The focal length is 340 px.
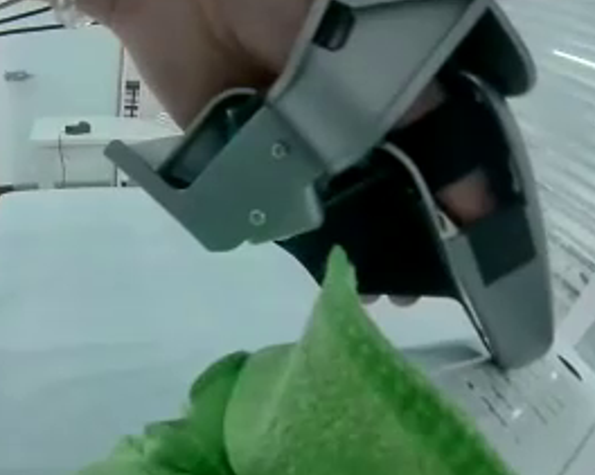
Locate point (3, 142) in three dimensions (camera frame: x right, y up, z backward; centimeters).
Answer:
(-221.7, 98.1, -220.0)

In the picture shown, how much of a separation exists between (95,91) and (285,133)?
311.5 centimetres

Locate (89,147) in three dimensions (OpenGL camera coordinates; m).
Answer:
(-0.738, 0.392, -1.177)

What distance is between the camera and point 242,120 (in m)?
0.108

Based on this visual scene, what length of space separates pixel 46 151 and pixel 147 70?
1314mm

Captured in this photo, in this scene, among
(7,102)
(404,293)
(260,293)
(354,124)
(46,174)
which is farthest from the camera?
(7,102)

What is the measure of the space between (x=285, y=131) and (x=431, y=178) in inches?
1.76

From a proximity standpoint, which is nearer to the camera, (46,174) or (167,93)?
(167,93)

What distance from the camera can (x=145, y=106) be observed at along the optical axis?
6.400ft

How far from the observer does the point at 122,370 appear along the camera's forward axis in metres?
0.168

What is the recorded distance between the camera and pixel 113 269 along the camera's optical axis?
271 mm

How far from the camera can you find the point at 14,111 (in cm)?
219.4

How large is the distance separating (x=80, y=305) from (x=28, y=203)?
257 millimetres

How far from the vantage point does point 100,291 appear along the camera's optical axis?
0.767 feet

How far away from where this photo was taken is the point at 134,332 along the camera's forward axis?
203mm

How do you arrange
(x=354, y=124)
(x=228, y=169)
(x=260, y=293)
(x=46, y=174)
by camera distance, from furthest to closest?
(x=46, y=174), (x=260, y=293), (x=228, y=169), (x=354, y=124)

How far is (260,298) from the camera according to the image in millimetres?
301

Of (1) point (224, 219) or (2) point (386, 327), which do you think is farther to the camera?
(2) point (386, 327)

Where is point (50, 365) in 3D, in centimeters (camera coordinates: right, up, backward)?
(-13.7, -6.7, -14.9)

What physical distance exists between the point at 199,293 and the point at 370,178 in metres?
0.195

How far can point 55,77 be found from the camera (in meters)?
2.315

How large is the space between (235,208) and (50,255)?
0.243m

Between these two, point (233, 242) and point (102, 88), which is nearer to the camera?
point (233, 242)
